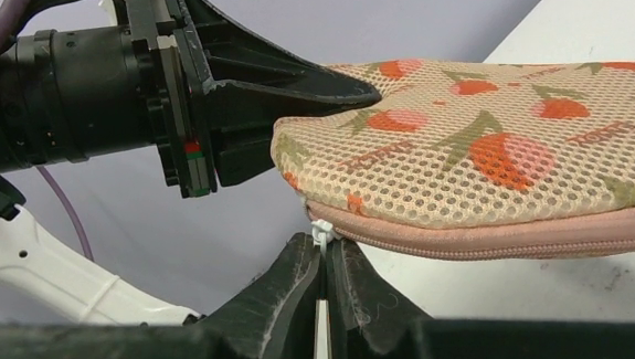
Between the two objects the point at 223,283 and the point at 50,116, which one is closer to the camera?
the point at 50,116

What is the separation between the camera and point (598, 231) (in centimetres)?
11.6

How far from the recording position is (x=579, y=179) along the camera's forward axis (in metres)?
0.125

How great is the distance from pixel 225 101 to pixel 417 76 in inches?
3.66

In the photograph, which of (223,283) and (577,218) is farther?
(223,283)

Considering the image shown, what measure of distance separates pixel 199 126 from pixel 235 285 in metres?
0.614

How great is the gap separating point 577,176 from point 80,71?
0.623ft

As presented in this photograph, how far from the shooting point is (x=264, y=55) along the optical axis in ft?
0.775

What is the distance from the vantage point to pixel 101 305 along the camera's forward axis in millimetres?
428

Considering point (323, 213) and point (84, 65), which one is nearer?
point (323, 213)

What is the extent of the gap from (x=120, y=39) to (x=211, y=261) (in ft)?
1.911

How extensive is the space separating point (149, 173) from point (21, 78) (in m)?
0.516

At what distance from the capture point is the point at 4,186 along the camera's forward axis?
432mm

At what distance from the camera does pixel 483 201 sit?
0.404 ft

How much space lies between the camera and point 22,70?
0.646ft

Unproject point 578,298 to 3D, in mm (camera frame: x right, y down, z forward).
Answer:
(205, 94, 367)

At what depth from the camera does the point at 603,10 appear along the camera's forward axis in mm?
616

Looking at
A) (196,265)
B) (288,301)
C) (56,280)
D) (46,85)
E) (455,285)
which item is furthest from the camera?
(196,265)

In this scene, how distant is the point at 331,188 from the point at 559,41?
0.630 m

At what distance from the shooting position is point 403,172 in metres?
0.135

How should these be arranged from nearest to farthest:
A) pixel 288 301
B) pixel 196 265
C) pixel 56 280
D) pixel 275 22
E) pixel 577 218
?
pixel 288 301, pixel 577 218, pixel 56 280, pixel 275 22, pixel 196 265

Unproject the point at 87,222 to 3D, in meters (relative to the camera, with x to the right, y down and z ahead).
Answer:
(-0.327, 0.062, 0.692)

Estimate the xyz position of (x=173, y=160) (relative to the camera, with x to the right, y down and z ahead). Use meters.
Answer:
(-0.063, -0.008, 0.212)
